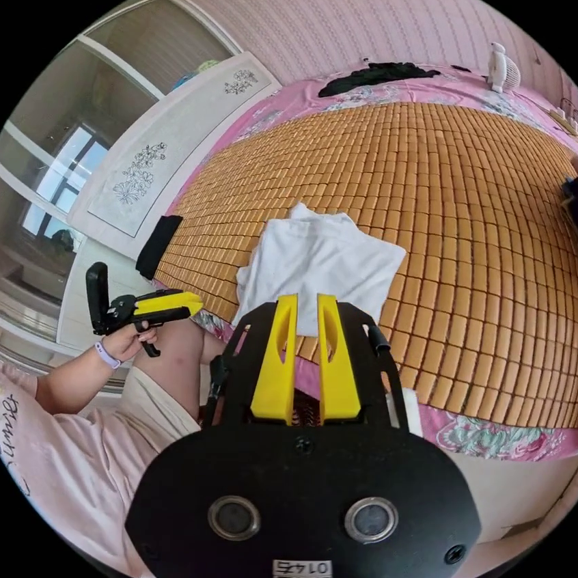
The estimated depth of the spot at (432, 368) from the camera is 21.2 cm.
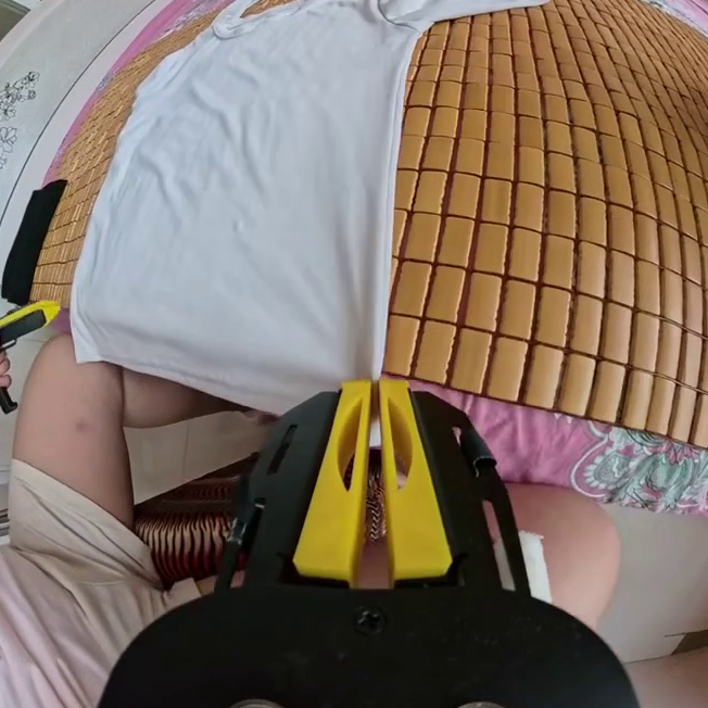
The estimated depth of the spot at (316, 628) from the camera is 3.9 cm.
